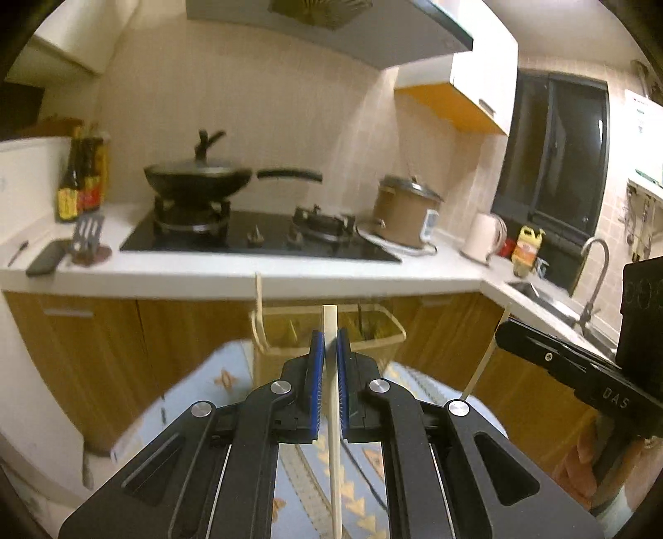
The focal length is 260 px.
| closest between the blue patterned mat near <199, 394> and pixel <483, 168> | the blue patterned mat near <199, 394> |
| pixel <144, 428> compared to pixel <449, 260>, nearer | pixel <144, 428> |
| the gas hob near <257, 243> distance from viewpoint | 560 millimeters |
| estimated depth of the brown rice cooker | 896 millimeters |
